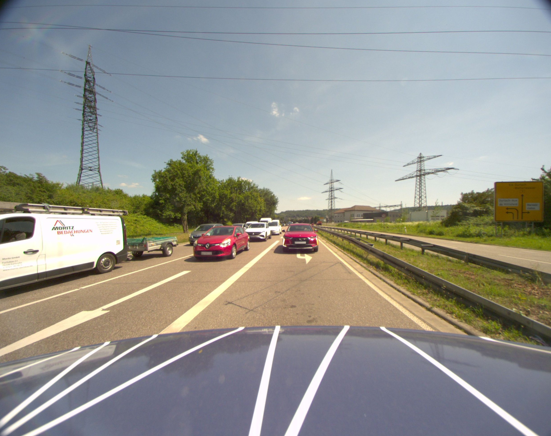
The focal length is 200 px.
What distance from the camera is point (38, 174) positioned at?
16.7 metres

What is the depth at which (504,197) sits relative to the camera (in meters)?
17.2

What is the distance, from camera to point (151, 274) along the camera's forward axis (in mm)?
6902

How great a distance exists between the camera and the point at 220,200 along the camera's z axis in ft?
131

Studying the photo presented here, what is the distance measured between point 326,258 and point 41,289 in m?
9.52

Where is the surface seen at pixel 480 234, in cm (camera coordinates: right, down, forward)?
(1950, 153, 1915)

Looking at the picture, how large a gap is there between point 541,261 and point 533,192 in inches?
502

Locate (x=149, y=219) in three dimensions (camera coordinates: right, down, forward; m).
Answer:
(-18.43, 0.29, 30.09)

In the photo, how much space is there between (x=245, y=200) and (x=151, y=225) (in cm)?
1563

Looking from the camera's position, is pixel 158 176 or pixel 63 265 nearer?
pixel 63 265

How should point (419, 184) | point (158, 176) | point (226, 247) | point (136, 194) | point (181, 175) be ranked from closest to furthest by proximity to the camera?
1. point (226, 247)
2. point (158, 176)
3. point (181, 175)
4. point (136, 194)
5. point (419, 184)

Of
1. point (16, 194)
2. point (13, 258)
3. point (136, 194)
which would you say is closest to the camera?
point (13, 258)

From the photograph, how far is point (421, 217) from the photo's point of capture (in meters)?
47.7

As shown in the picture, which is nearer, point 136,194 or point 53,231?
point 53,231

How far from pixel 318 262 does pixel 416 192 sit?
239 ft

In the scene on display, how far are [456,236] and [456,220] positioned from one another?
12687mm

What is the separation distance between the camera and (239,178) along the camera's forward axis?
4134 centimetres

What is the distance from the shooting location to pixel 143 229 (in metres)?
25.2

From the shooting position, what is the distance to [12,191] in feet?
42.5

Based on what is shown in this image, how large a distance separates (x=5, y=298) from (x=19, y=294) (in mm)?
246

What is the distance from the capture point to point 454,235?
71.6 ft

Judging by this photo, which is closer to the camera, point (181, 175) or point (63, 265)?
point (63, 265)

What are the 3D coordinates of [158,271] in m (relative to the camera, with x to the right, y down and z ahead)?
(-4.29, 1.95, 7.48)
